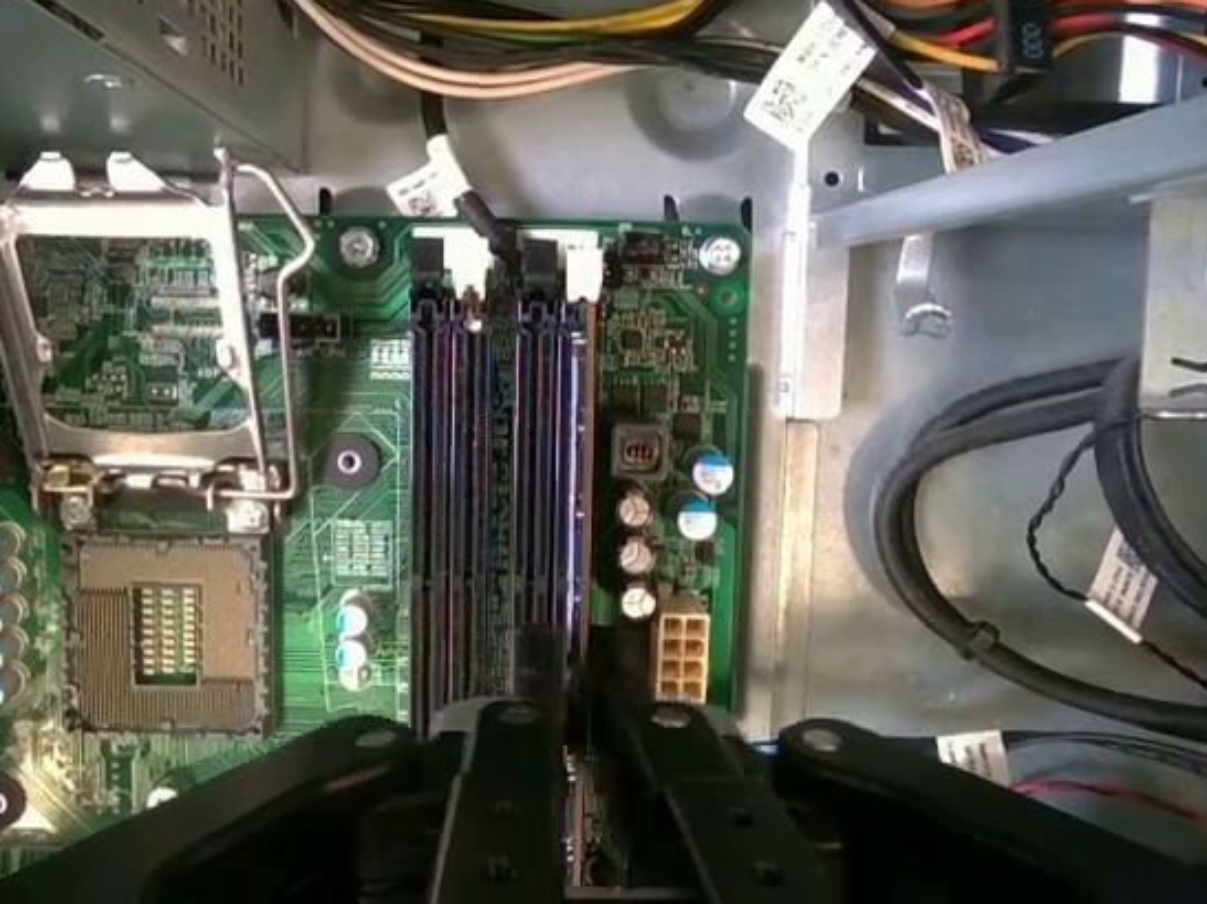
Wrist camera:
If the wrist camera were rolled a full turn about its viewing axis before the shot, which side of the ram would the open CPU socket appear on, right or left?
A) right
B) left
B
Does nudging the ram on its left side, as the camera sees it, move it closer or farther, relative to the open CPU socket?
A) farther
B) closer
A
